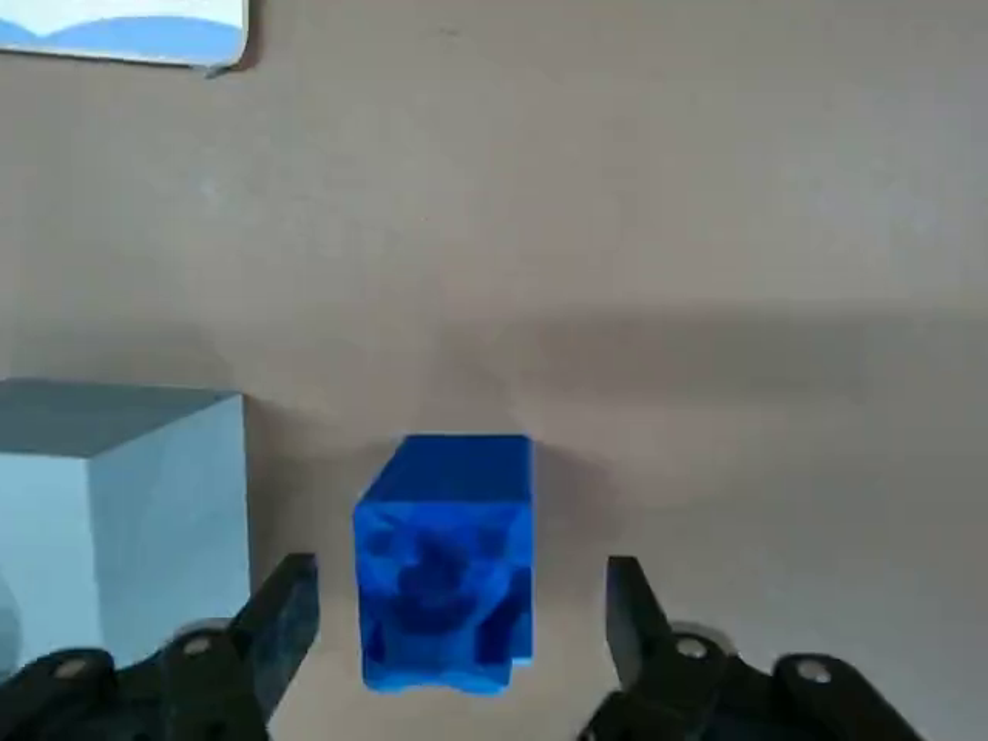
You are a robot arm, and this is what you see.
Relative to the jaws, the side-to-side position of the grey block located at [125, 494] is 88mm left.
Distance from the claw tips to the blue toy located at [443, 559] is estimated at 14mm.
